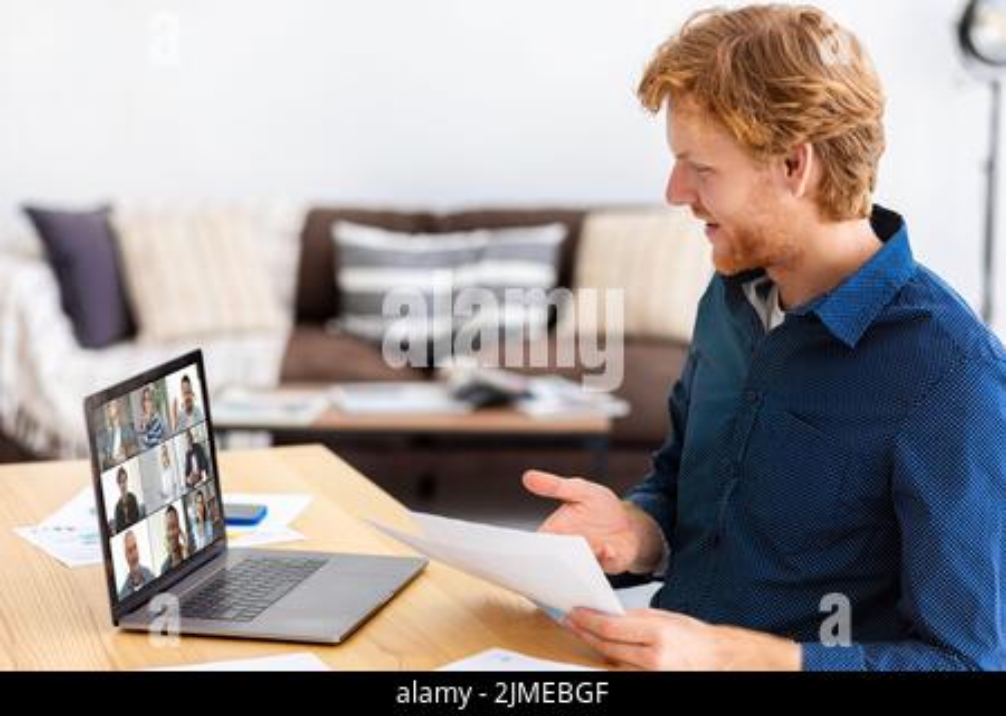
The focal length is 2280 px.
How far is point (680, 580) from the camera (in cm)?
283.6
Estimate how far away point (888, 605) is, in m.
2.668
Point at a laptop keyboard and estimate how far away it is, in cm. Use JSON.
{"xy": [249, 587], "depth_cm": 272.7}
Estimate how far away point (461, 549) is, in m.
2.633
